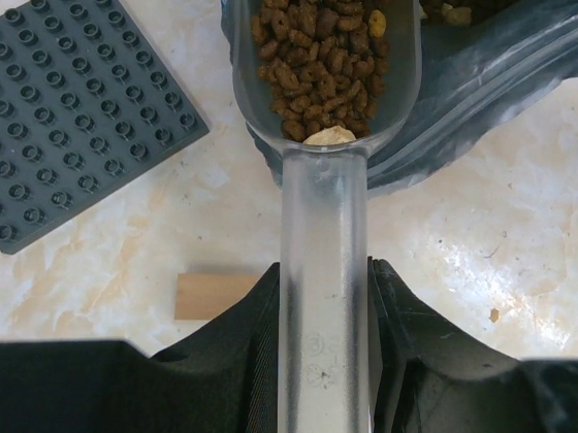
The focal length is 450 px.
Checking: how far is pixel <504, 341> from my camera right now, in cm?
Estimated at 24.1 cm.
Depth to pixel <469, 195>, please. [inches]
Its depth is about 10.2 in.
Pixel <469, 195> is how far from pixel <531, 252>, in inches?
Roughly 1.9 in in a straight line.
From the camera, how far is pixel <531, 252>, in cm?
Close to 25.2 cm.
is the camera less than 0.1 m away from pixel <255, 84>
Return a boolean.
false
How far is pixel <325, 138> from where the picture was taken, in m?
Around 0.130 m.
